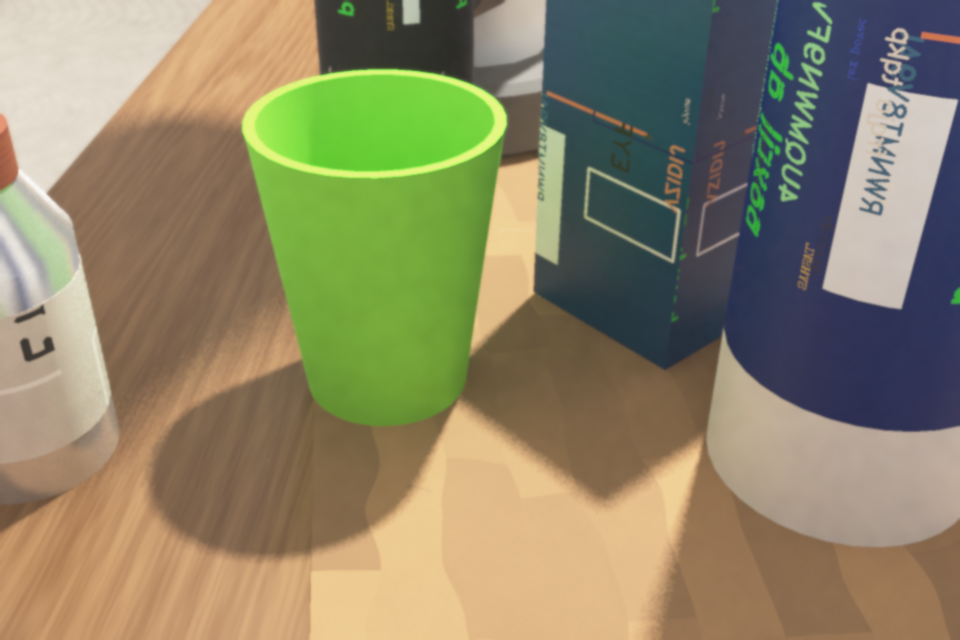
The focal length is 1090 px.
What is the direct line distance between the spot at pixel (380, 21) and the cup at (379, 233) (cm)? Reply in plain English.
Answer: Just about 12.6 cm.
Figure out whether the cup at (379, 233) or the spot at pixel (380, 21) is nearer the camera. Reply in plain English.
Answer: The cup at (379, 233) is closer.
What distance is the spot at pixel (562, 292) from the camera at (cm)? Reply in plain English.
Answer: Around 38.0 cm.
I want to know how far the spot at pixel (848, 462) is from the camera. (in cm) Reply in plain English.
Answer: Depth: 27.6 cm.
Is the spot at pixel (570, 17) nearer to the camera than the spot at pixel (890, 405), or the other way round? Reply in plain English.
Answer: I'd say the spot at pixel (890, 405).
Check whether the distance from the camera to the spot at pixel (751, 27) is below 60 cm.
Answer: yes
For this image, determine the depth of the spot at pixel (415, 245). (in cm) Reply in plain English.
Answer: It's about 28.8 cm away.
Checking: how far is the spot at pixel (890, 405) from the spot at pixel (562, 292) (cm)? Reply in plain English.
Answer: roughly 13.9 cm
